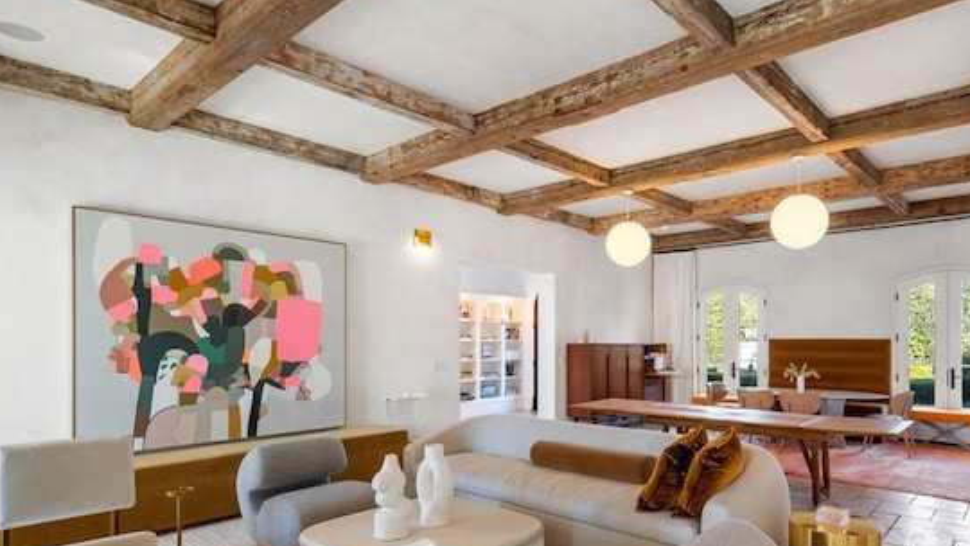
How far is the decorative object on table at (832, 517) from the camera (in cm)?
266.5
